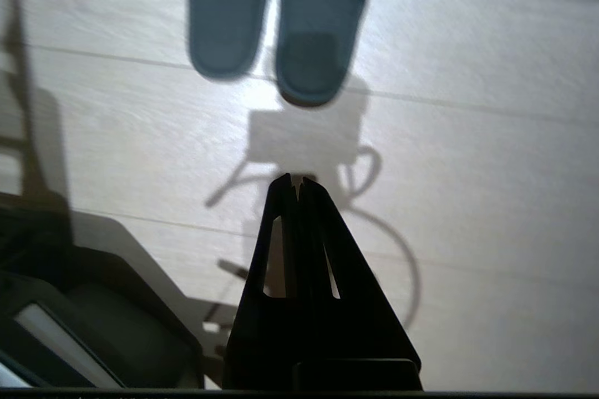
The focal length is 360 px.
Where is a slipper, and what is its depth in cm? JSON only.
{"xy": [224, 20], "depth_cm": 37.6}
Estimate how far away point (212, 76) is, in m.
0.398
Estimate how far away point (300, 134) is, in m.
0.420
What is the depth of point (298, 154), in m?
0.427
